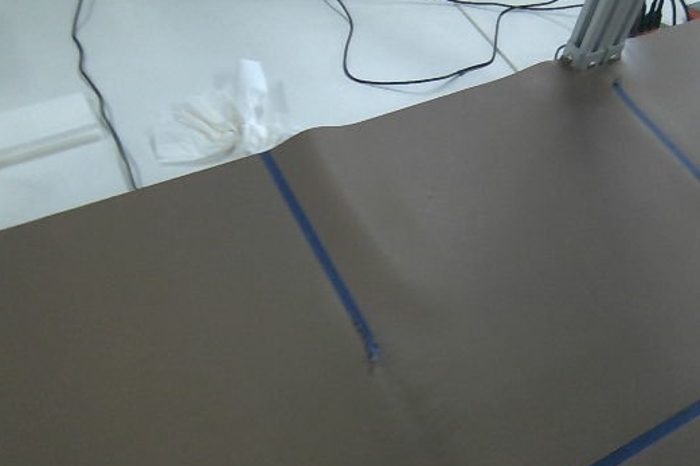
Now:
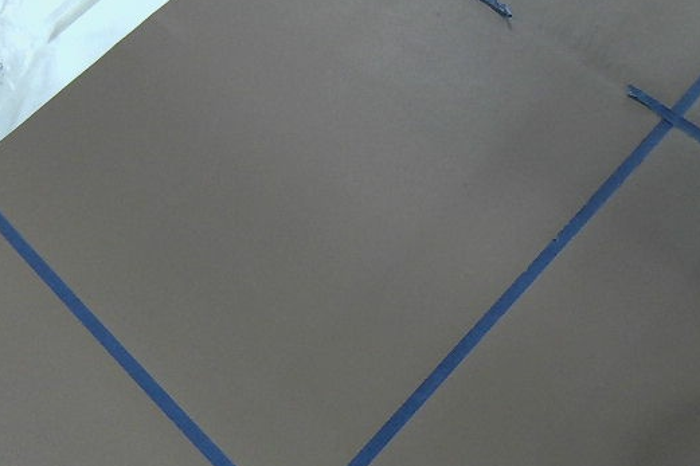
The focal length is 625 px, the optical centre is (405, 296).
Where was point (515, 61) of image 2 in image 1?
[357, 409]
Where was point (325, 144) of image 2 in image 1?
[128, 420]
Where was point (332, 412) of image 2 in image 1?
out of view
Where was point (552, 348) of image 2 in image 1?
out of view
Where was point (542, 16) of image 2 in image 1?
[405, 372]
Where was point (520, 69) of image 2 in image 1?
[358, 420]
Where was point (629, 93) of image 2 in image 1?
out of view
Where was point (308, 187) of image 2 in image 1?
[83, 462]
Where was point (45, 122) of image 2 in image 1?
out of view
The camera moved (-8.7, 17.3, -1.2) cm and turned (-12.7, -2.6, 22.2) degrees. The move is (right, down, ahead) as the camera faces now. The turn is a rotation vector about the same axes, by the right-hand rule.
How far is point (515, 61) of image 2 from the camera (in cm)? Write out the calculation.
Same point in image 1: (357, 409)
Lens distortion: small
With the camera's turn undone = (357, 409) rotated by (12.7, 2.6, -22.2) degrees = (405, 277)
Parallax in y = 277 - 61 = 216 px
Pixels from centre = 277 - 296 = -19 px
Depth = (focal length * move down - pixels from centre * move ahead) / parallax = (625 * 17.3 - (-19) * (-1.2)) / 216 = (10812.5 - 22.8) / 216 = 10789.7 / 216 = 50.0 cm
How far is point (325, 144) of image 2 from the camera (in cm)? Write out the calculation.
Same point in image 1: (128, 420)
Lens distortion: small
With the camera's turn undone = (128, 420) rotated by (12.7, 2.6, -22.2) degrees = (207, 367)
Parallax in y = 367 - 144 = 223 px
Pixels from centre = 367 - 296 = 71 px
Depth = (focal length * move down - pixels from centre * move ahead) / parallax = (625 * 17.3 - 71 * (-1.2)) / 223 = (10812.5 - (-85.2)) / 223 = 10897.7 / 223 = 48.9 cm
